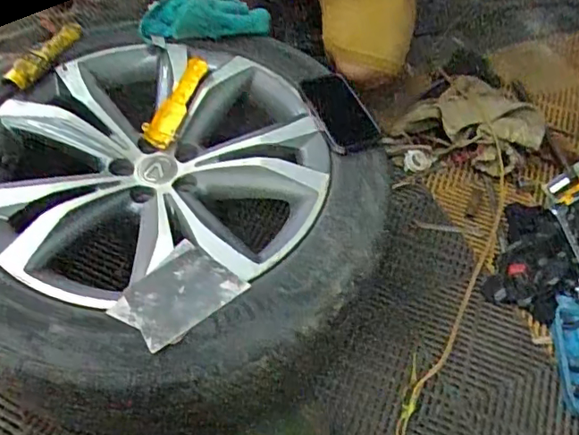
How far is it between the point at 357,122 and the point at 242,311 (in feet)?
1.404

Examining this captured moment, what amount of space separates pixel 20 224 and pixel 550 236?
36.32 inches

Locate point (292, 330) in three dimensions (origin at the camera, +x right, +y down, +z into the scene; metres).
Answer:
(0.004, 0.144, 0.704)

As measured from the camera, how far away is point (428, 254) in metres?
1.087

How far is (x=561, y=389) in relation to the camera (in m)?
0.914

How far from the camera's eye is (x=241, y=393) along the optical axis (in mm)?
693

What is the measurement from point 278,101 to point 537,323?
2.000 ft

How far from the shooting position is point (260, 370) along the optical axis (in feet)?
2.280

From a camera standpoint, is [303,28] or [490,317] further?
[303,28]

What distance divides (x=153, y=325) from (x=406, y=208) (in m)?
0.631

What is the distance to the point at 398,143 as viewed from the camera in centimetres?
126.1

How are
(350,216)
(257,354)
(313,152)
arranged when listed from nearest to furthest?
(257,354) < (350,216) < (313,152)

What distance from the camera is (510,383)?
92.3 centimetres

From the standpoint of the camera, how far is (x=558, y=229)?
1.075m

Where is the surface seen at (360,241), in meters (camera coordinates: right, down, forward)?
(0.100, 0.033, 0.779)

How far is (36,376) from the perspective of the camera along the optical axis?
651 mm

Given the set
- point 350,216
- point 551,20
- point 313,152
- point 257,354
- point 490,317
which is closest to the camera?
point 257,354

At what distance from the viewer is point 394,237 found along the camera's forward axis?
1.077 m

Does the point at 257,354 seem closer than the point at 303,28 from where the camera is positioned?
Yes

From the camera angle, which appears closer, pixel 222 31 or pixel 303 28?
pixel 222 31

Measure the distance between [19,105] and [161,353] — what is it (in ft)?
1.611

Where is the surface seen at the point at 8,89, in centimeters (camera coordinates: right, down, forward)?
(-45.1, -20.5, 87.7)

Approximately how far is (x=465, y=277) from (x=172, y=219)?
0.569 m
